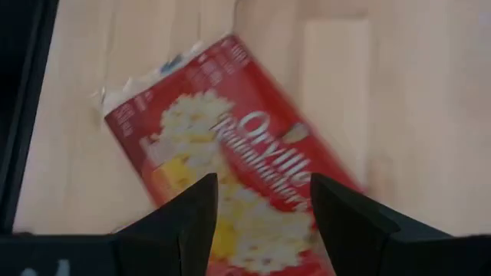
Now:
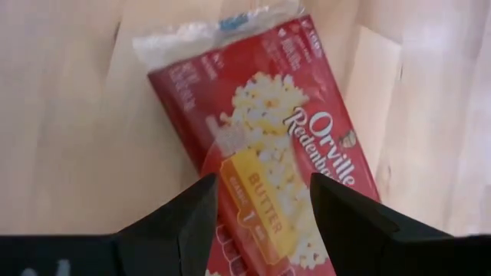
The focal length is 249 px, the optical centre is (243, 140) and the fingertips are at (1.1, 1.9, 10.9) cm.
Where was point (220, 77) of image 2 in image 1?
[149, 107]
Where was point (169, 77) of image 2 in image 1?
[114, 117]
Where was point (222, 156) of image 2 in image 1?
[153, 167]
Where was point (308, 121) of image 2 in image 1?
[237, 124]
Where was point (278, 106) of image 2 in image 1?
[203, 118]
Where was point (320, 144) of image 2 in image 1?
[254, 143]
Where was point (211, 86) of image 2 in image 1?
[142, 115]
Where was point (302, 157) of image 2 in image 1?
[234, 158]
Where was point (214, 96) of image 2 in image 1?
[145, 122]
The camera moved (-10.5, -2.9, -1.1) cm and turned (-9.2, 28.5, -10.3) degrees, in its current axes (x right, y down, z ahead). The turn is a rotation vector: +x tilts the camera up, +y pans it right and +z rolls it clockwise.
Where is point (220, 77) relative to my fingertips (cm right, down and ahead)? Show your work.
Match in image 1: (149, 107)
Lens distortion: small
Corrected for the turn = (149, 107) rotated by (9.2, -28.5, 10.3) degrees = (-39, 1)
Shift in x = -39 - 220 = -259 px
Pixels from centre = -39 - 243 = -282 px
Depth = (focal length * move right - pixels from centre * move ahead) / shift = (249 * (-10.5) - (-282) * (-1.1)) / (-259) = (-2614.5 - 310.2) / (-259) = -2924.7 / (-259) = 11.3 cm
Right of the camera = (x - centre x) * depth / focal length = (220 - 243) * 11.3 / 249 = -1.0 cm
Down from the camera = (y - centre y) * depth / focal length = (77 - 140) * 11.3 / 249 = -2.9 cm
From the fingertips = (right, down, depth) - fingertips = (-1.0, -2.9, 11.3) - (1.1, 1.9, 10.9) = (-2.1, -4.8, 0.4) cm
Is that point where the fingertips would close? no
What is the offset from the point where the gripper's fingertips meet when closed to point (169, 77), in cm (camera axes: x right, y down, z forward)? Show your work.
Match in image 1: (114, 117)
Lens distortion: small
Corrected for the turn = (114, 117) rotated by (9.2, -28.5, 10.3) degrees = (-122, -6)
Shift in x = -122 - 169 = -291 px
Pixels from centre = -122 - 243 = -365 px
Depth = (focal length * move right - pixels from centre * move ahead) / shift = (249 * (-10.5) - (-365) * (-1.1)) / (-291) = (-2614.5 - 401.5) / (-291) = -3016 / (-291) = 10.4 cm
Right of the camera = (x - centre x) * depth / focal length = (169 - 243) * 10.4 / 249 = -3.1 cm
Down from the camera = (y - centre y) * depth / focal length = (77 - 140) * 10.4 / 249 = -2.6 cm
From the fingertips = (right, down, depth) - fingertips = (-3.1, -2.6, 10.4) - (1.1, 1.9, 10.9) = (-4.2, -4.5, -0.5) cm
Is that point where the fingertips would close? no
